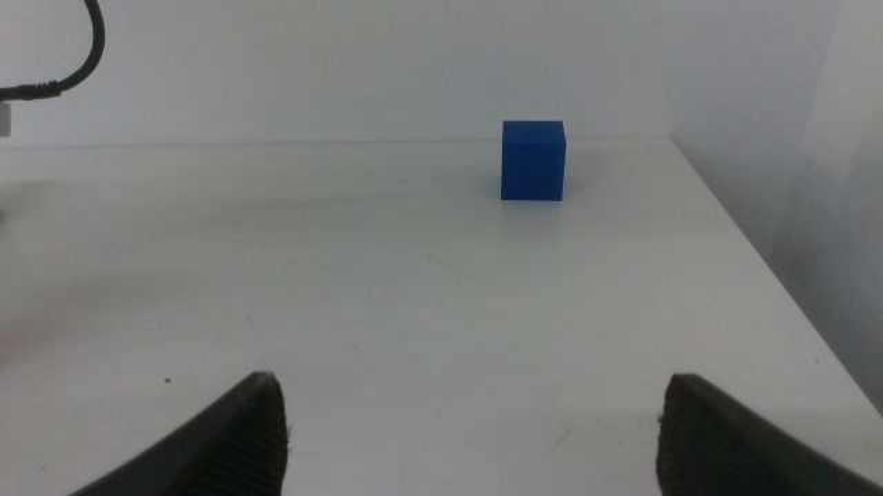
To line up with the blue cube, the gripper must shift right.
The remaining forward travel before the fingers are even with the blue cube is 15.3 inches.
